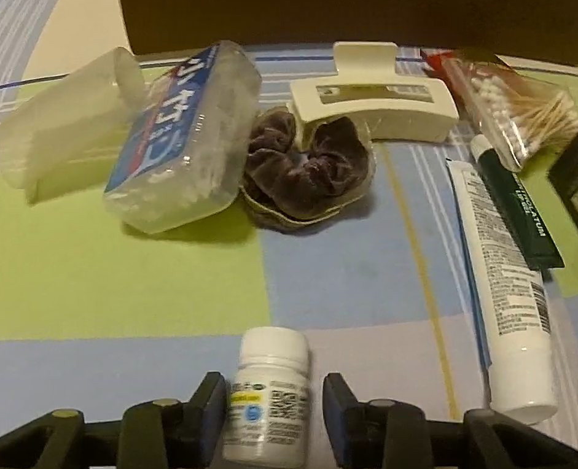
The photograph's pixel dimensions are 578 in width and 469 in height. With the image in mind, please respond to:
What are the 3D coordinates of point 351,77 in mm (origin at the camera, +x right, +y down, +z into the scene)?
(34, -86, 238)

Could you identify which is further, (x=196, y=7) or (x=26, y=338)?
(x=196, y=7)

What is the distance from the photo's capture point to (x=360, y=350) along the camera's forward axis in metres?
0.19

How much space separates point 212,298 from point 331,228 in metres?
0.07

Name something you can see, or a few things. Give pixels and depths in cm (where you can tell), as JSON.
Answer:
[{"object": "small white pill bottle", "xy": [271, 370], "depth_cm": 14.6}, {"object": "clear plastic case", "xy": [180, 137]}, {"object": "dark scrunchie", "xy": [311, 167], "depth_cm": 19.7}, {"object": "green tube", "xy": [519, 205], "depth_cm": 20.5}, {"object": "white tube", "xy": [508, 277], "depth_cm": 18.5}]

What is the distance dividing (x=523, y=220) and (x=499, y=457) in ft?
0.52

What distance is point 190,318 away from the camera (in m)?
0.19

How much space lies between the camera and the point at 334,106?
224 millimetres

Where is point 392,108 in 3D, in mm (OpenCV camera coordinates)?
(53, -66, 228)

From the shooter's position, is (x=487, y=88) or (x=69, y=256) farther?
(x=487, y=88)

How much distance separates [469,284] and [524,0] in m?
0.21

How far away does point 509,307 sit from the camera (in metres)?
0.17

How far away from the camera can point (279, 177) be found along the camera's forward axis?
0.637ft

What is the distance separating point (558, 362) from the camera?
19.0cm

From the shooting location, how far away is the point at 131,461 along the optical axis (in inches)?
2.84

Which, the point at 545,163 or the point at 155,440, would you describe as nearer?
the point at 155,440

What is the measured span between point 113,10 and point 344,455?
0.33m

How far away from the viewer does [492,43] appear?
11.50 inches
